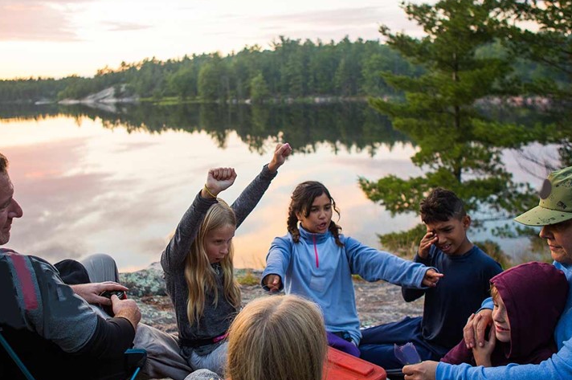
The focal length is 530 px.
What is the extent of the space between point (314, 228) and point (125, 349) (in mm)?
1752

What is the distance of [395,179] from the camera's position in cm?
1683

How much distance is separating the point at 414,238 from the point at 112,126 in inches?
1577

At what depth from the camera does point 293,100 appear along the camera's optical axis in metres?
75.7

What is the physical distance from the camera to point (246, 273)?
23.6 feet

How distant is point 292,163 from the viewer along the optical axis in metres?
27.7

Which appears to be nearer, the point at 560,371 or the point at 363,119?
the point at 560,371

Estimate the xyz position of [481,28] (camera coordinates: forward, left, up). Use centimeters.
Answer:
(1492, -545, 451)

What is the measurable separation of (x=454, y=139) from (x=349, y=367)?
1490 centimetres

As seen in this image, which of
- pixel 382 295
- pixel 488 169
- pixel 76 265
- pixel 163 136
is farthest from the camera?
pixel 163 136

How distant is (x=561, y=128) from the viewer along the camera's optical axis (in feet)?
46.2

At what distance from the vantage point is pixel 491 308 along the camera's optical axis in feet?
8.37

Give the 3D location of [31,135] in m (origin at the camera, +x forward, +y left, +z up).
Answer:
(29.90, 14.53, 3.12)

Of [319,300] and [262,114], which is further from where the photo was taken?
[262,114]

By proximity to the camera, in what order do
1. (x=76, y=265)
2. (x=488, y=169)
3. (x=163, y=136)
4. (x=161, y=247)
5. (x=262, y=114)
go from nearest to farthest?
(x=76, y=265) → (x=161, y=247) → (x=488, y=169) → (x=163, y=136) → (x=262, y=114)

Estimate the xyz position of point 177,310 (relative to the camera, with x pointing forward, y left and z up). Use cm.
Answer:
(312, 64, -71)

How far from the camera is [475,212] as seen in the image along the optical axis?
17041 millimetres

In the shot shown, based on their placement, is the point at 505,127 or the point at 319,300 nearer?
the point at 319,300

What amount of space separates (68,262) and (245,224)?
1271 cm

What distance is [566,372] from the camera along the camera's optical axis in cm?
198

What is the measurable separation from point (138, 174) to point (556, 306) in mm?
23143

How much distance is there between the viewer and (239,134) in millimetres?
42242

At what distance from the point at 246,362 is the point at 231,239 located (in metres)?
1.58
